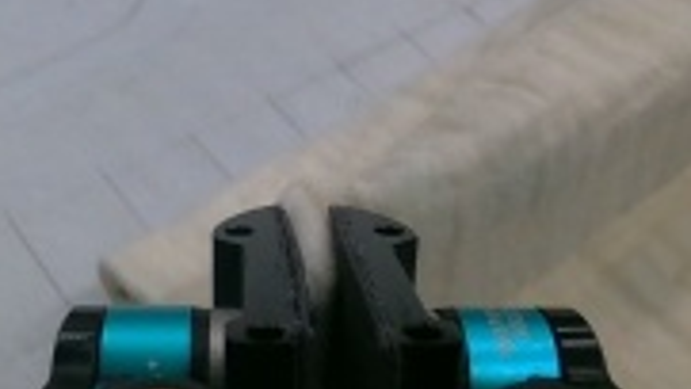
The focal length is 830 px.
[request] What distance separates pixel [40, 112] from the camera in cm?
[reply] Roughly 16.0 centimeters
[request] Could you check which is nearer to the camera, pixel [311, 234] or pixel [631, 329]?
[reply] Pixel [311, 234]
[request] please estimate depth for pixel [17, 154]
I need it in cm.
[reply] Roughly 15.2 centimeters
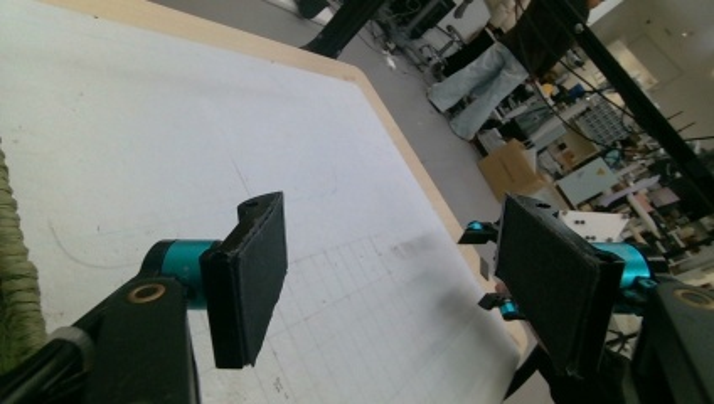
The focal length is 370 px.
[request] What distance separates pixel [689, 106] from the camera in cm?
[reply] Roughly 409.6 centimeters
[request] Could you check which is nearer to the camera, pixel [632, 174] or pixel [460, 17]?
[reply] Pixel [460, 17]
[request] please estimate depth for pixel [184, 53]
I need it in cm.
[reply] Roughly 36.9 centimeters
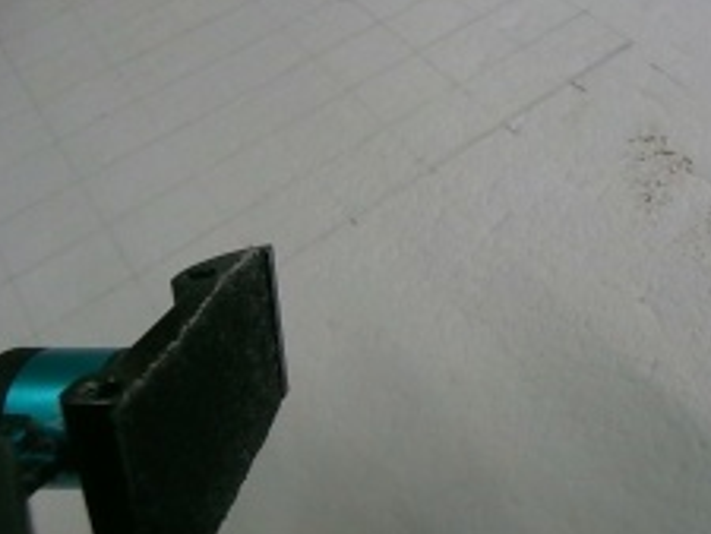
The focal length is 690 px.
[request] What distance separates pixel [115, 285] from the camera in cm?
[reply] Roughly 17.1 centimeters
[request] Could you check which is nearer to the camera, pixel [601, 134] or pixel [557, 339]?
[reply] Pixel [557, 339]
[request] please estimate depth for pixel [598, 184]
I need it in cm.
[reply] Roughly 15.8 centimeters
